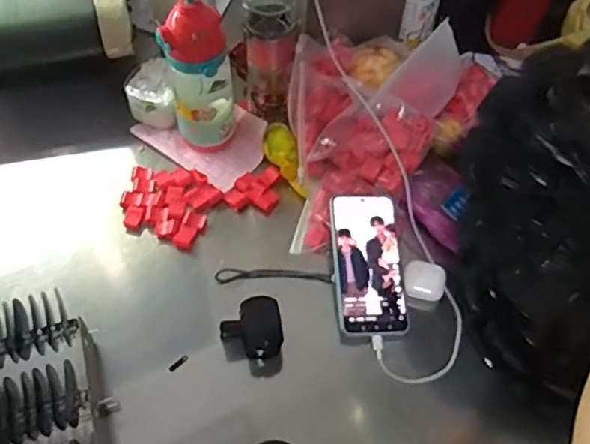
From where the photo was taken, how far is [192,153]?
2.617 ft

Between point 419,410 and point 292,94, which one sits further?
point 419,410

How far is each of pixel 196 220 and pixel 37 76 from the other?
1.065ft

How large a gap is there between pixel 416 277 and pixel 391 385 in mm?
613

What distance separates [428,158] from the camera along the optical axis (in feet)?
2.538

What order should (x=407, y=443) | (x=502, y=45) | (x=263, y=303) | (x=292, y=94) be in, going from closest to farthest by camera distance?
(x=263, y=303)
(x=292, y=94)
(x=502, y=45)
(x=407, y=443)

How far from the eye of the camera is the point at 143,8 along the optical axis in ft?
2.922

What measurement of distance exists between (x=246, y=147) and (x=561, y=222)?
40.3 centimetres

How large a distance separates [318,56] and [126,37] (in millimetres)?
261

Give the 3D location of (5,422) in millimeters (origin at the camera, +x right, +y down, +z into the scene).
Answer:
(-251, 174, 517)

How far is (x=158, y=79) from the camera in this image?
2.645 feet

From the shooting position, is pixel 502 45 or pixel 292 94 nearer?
pixel 292 94

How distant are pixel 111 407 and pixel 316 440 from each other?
28.75 inches

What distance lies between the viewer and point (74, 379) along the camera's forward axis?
1.801 feet

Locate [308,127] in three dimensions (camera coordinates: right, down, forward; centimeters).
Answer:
(1.7, -11.5, 73.2)

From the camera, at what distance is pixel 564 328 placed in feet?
1.890

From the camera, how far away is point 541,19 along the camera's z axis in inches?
35.23

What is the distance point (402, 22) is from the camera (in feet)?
2.708

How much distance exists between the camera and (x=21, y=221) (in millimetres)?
842

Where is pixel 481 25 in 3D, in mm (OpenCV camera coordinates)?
(292, -309, 937)

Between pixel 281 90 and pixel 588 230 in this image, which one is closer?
pixel 588 230

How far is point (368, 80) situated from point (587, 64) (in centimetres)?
26.4

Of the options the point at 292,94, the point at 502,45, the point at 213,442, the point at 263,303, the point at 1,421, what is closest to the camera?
the point at 1,421
